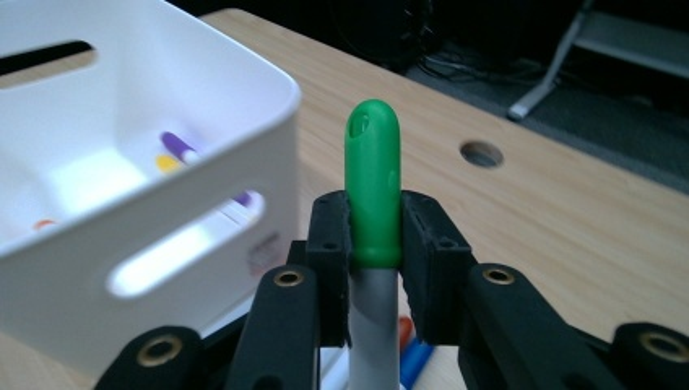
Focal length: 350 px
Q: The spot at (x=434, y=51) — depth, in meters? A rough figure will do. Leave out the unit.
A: 1.99
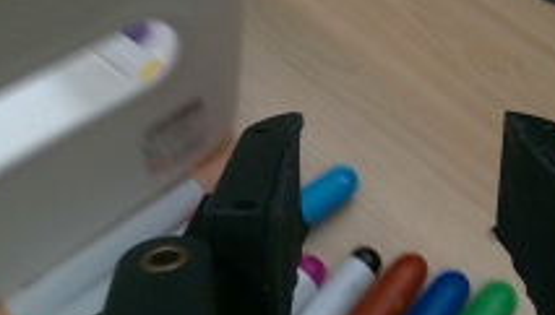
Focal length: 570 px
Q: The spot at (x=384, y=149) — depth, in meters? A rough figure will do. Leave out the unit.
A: 0.27
